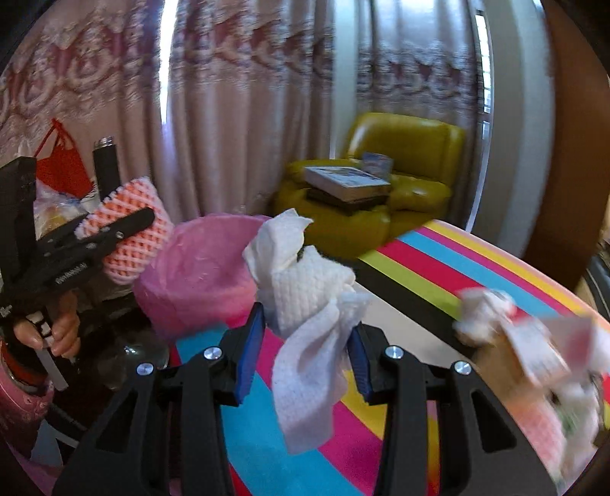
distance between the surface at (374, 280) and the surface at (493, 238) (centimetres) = 144.3
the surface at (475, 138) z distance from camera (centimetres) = 116.0
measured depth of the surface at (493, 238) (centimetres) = 119.2
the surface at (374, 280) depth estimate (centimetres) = 32.9
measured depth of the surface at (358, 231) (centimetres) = 102.2
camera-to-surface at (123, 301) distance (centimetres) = 106.5
